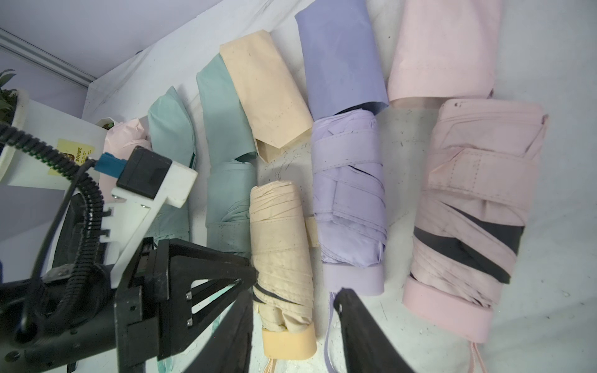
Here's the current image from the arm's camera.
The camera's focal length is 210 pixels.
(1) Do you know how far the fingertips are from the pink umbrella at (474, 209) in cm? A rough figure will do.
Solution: 14
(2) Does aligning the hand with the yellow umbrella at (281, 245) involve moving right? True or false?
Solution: false
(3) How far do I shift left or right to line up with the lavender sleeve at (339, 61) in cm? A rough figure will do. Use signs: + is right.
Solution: 4
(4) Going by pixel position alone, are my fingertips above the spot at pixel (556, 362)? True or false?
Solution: true
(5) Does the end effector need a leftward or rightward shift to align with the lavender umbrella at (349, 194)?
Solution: right
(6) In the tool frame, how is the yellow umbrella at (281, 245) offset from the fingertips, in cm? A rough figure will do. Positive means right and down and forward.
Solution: -1, 5, 9
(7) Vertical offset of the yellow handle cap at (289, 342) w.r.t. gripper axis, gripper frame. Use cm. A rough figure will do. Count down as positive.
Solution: 12
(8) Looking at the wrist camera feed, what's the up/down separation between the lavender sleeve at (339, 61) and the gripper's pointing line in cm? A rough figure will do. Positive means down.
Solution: -10
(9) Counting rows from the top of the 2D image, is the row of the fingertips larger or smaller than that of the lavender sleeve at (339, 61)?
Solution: larger
